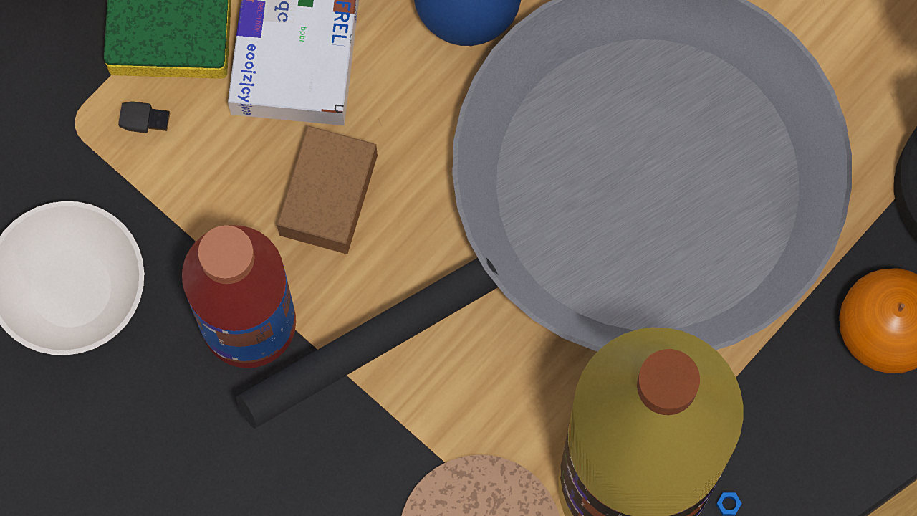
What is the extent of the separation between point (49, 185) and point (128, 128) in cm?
6.0

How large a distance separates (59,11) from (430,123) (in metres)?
0.24

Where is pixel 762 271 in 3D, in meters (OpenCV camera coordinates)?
(0.185, 0.009, 1.686)

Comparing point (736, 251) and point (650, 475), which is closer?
point (650, 475)

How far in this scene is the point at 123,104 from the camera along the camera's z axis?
1.71 meters

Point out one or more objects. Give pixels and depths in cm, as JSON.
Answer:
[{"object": "pan", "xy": [628, 183], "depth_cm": 170.0}, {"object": "box", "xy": [327, 190], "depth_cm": 167.6}]

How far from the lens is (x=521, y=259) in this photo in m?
1.69

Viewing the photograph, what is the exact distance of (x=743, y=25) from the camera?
1696 mm

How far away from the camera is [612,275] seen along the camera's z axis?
168.6 centimetres

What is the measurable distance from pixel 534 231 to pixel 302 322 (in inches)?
5.98

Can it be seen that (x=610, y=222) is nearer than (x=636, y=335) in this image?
No

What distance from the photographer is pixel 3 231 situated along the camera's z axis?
5.470 feet

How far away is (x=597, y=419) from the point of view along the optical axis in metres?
1.41

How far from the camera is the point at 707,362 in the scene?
4.639ft

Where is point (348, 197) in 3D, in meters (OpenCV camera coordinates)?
(-0.066, -0.037, 1.675)

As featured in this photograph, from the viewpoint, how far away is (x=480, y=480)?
1.66 meters

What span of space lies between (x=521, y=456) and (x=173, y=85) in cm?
31.7
